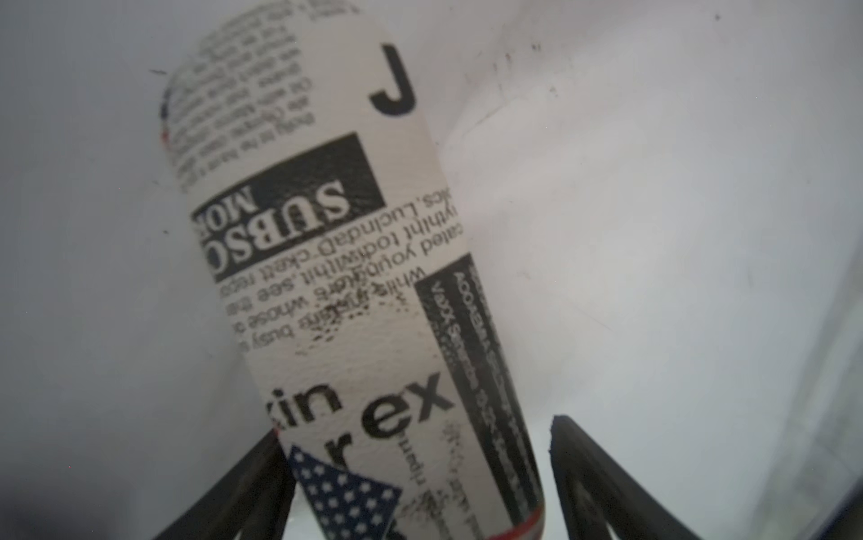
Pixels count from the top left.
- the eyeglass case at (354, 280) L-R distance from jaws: 1.5 centimetres to the left
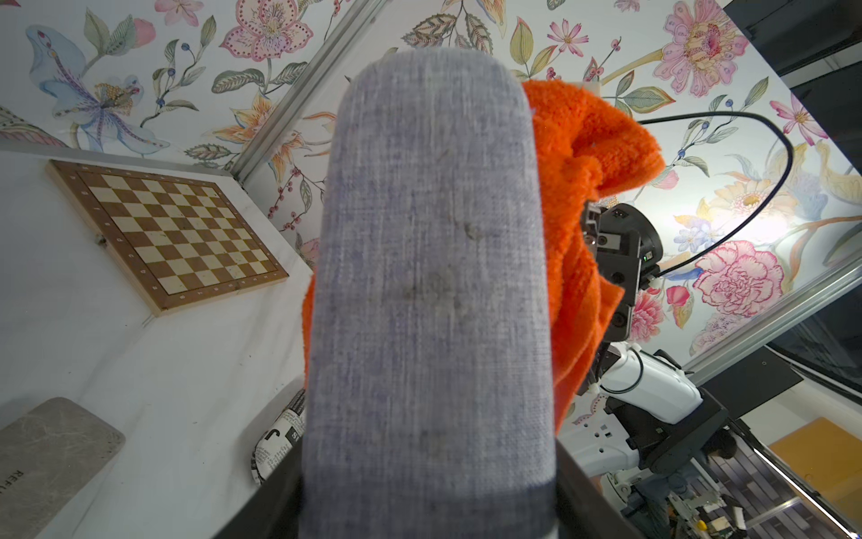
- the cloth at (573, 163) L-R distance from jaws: 4.7 centimetres to the right
